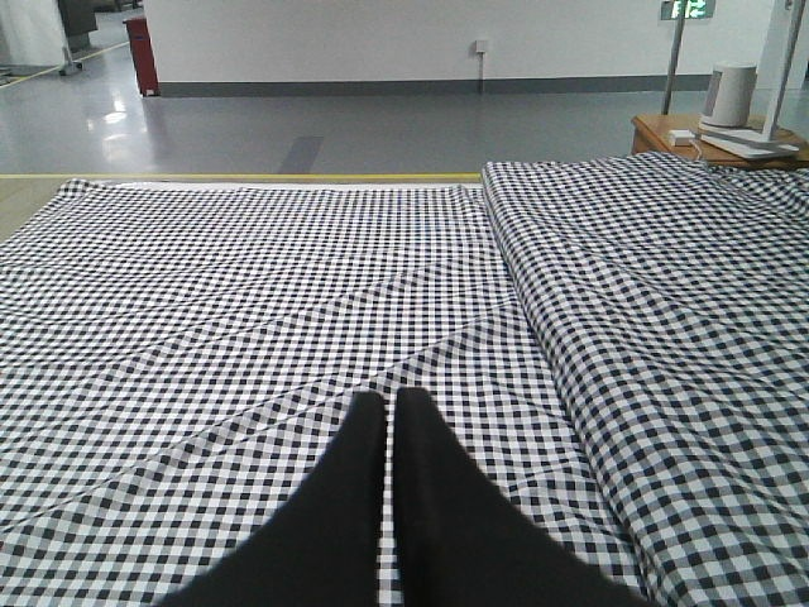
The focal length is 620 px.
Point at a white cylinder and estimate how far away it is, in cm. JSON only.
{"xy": [731, 85], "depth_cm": 181.0}
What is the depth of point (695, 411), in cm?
65.5
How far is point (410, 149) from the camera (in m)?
3.587
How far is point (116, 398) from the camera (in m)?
0.838
